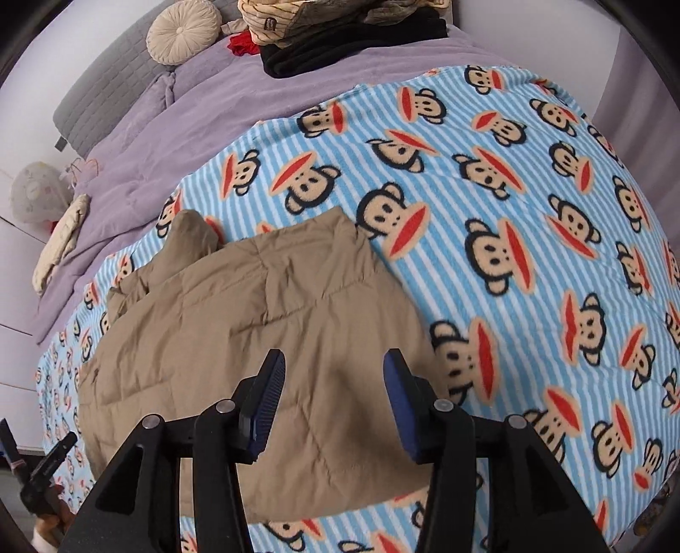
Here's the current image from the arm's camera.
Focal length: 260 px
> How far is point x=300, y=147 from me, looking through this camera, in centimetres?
~30.7 centimetres.
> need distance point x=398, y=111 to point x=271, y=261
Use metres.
~0.285 metres.
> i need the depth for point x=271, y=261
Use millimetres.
~221 millimetres.
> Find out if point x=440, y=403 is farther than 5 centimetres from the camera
Yes.
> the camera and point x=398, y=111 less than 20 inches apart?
Yes.
